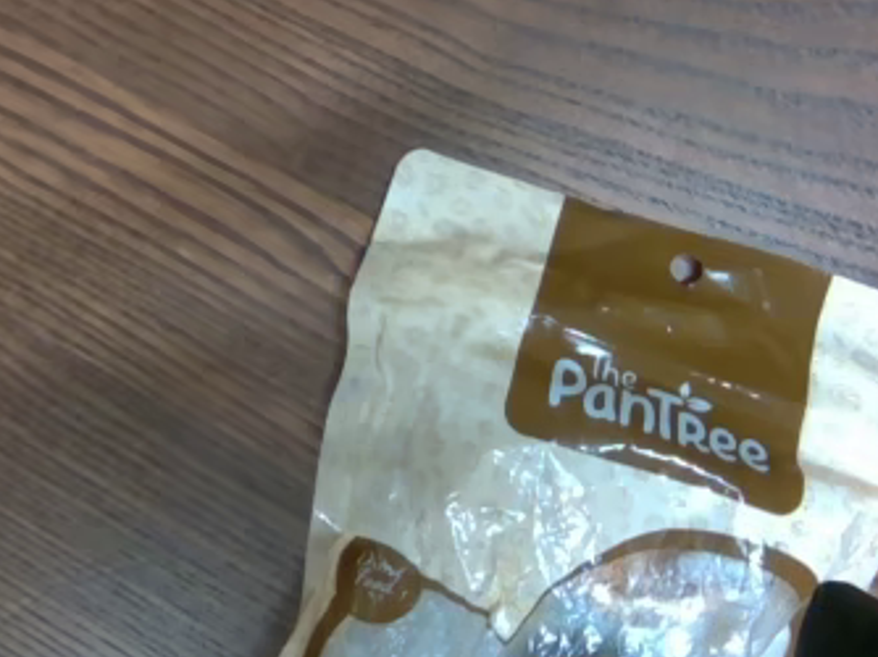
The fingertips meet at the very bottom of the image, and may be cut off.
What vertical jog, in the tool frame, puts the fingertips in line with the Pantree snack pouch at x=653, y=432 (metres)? Move the gripper 0.036 m down.
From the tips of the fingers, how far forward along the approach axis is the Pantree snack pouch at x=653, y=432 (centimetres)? The Pantree snack pouch at x=653, y=432: 9.6 cm.
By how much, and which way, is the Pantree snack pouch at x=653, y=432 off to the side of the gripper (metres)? 0.075 m to the right or so.
